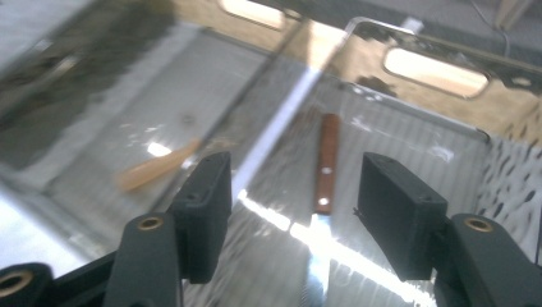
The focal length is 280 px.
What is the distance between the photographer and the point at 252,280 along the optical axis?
20.9 cm

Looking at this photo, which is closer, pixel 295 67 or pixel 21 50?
pixel 295 67

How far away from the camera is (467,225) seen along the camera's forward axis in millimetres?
64

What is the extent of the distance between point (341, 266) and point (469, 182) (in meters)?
0.135

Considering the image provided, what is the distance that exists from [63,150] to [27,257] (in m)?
0.101

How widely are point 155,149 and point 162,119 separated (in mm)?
35

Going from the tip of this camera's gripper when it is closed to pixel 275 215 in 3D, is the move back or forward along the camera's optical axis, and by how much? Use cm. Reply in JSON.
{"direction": "forward", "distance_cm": 11.9}

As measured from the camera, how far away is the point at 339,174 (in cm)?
24.8

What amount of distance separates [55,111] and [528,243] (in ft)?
1.232

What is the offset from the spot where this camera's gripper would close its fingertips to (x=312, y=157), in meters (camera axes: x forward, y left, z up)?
(0.143, -0.030, 0.003)

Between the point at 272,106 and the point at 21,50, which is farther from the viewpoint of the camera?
the point at 21,50

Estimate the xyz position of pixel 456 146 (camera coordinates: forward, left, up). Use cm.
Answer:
(25.5, -17.2, 0.7)

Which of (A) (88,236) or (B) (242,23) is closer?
(A) (88,236)

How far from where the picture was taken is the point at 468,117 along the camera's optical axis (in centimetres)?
25.4

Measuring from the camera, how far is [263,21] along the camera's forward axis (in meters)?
0.302

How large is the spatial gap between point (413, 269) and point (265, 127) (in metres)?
0.209

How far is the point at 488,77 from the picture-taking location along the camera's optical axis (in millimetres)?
219

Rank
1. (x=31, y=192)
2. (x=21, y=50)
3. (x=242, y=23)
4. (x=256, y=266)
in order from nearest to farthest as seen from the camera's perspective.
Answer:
1. (x=256, y=266)
2. (x=31, y=192)
3. (x=242, y=23)
4. (x=21, y=50)

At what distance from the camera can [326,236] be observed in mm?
222

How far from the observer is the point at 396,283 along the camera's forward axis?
20.4 cm

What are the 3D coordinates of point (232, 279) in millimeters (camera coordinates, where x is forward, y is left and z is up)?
(210, 29, -95)

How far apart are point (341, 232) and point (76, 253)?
22.0 cm

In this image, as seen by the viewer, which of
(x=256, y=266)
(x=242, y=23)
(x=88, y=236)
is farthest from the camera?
(x=242, y=23)

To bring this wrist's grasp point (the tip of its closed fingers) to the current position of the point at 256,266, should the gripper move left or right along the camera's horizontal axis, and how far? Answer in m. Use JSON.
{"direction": "left", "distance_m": 0.020}

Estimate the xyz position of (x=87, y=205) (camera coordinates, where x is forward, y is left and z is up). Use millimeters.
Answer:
(247, 164, -46)

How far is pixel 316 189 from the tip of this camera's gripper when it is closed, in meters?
0.124

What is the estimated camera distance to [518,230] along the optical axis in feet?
0.534
